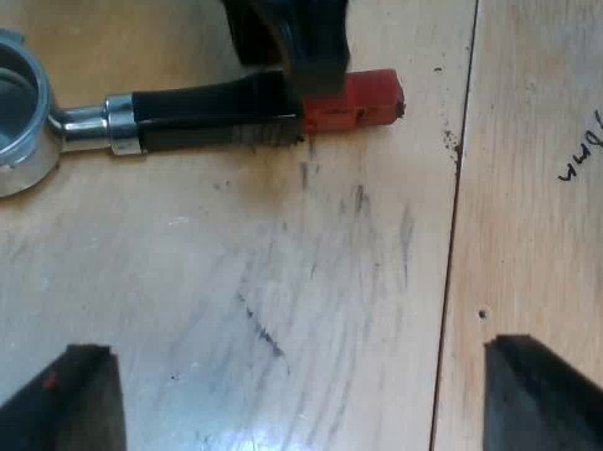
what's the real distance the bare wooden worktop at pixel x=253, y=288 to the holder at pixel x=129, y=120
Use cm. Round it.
~9 cm
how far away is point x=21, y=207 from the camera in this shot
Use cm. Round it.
~31 cm
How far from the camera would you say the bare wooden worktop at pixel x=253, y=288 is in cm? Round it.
~31 cm
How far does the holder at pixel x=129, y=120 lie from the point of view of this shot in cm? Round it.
~32 cm
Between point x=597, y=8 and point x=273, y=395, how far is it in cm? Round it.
~27 cm
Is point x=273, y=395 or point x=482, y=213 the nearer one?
point x=273, y=395
